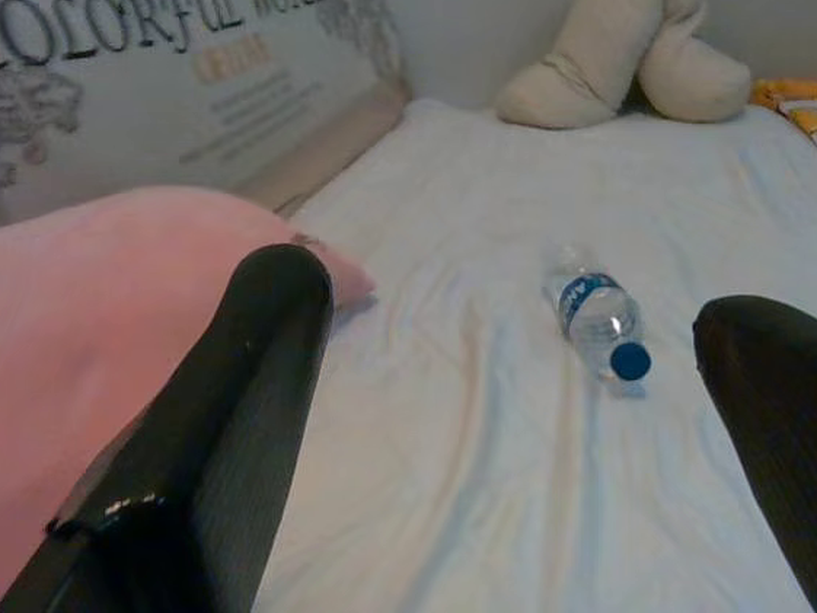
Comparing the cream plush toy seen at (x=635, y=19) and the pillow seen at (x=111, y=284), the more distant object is the cream plush toy.
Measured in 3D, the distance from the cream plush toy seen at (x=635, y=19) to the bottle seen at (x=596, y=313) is 79.0 cm.
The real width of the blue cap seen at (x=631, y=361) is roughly 2.8 cm.
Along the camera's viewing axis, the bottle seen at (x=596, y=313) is 49.0 cm out.
